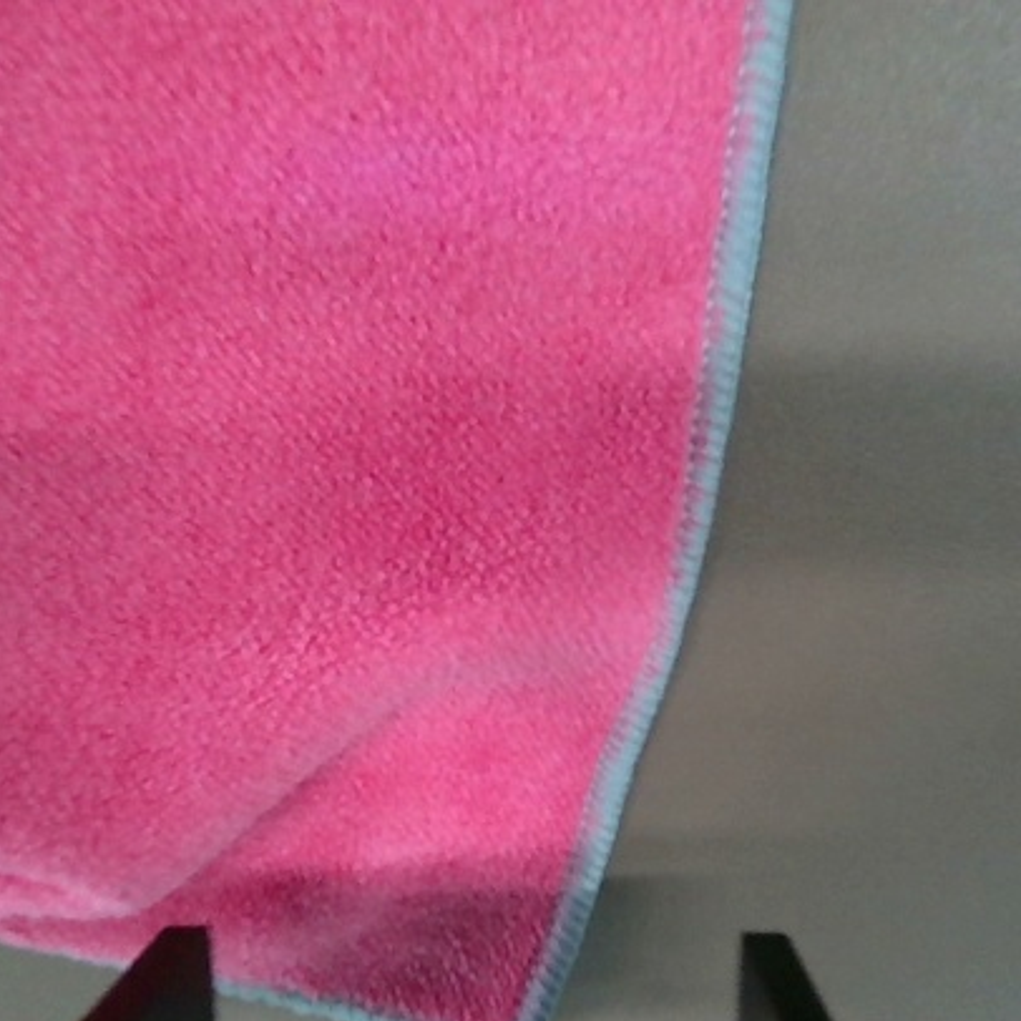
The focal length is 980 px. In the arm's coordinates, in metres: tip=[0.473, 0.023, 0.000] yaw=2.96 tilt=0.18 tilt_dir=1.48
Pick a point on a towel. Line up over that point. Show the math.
Towel: at (237, 375)
Spot straight below the gripper: (486, 932)
Gap right in the picture ≈ -0.033 m
Gap up in the picture ≈ 0.097 m
Picture right, in the arm's axes = (cos(yaw), sin(yaw)) = (cos(2.96), sin(2.96)) = (-0.984, 0.181)
Picture up, in the arm's axes = (-sin(yaw), cos(yaw)) = (-0.181, -0.984)
Move = gap right × picture right + gap up × picture up = -0.033 × (-0.984, 0.181) + 0.097 × (-0.181, -0.984) = (0.015, -0.101) m
New position = tip + move = (0.473, 0.023) + (0.015, -0.101) = (0.488, -0.078) m
Length of the move = √(0.015² + (-0.101)²) = 0.102 m
Already lined up (within 0.02 m)? 0.102 ≥ 0.02, so no
